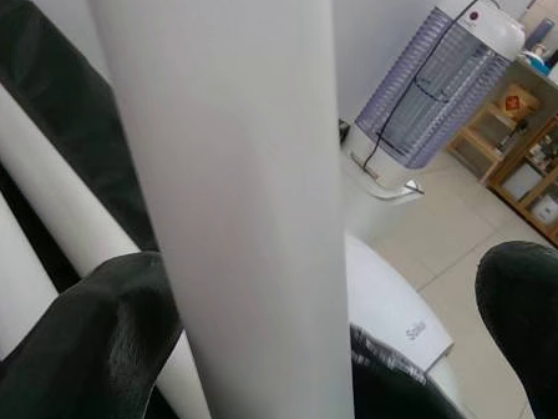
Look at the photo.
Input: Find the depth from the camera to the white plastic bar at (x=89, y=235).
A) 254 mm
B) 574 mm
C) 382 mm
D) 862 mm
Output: A
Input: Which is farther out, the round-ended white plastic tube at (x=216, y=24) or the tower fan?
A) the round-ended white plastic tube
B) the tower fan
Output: B
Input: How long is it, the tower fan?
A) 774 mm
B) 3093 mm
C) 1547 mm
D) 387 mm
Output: D
